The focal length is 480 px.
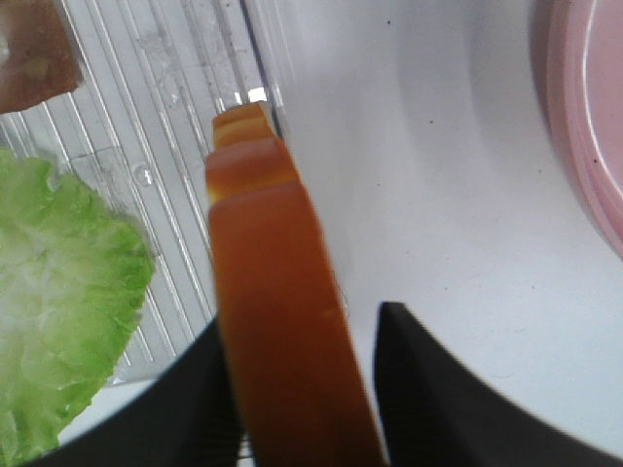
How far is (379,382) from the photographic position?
11.2 cm

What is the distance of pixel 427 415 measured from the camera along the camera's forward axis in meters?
0.077

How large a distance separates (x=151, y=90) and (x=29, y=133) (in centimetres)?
5.2

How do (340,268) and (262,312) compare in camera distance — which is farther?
(340,268)

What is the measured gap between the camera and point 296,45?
0.580ft

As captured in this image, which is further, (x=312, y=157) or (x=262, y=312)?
(x=312, y=157)

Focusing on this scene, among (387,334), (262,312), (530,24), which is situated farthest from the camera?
(530,24)

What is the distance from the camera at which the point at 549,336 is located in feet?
0.697

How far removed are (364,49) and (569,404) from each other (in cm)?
18.5

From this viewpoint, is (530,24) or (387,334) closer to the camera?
(387,334)

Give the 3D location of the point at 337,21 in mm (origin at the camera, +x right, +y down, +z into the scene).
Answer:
(10, -69, 174)

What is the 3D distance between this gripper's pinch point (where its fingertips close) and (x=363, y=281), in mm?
89

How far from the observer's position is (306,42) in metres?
0.177

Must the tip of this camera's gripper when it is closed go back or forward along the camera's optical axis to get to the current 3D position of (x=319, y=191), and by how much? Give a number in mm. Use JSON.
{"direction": "forward", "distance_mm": 74}

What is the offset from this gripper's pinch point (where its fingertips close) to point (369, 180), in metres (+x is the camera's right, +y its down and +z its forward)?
(0.024, -0.045, 0.072)

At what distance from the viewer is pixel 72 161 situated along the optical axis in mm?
193

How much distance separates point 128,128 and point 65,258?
58mm

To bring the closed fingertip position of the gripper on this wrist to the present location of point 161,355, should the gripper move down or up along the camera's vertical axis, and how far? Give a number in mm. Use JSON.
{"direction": "down", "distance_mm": 34}

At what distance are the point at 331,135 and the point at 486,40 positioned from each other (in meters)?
0.065

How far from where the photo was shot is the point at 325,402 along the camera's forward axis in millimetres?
68

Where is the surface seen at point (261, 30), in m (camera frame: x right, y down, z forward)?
(-0.018, -0.066, 0.175)

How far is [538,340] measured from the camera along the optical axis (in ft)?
0.699

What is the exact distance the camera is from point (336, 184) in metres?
0.193

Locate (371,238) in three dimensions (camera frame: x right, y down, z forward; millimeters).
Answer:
(26, 11, 201)

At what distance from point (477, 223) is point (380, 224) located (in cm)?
3.9

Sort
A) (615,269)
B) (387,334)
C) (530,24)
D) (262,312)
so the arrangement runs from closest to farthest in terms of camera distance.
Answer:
(262,312)
(387,334)
(530,24)
(615,269)

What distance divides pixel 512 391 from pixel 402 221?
99mm
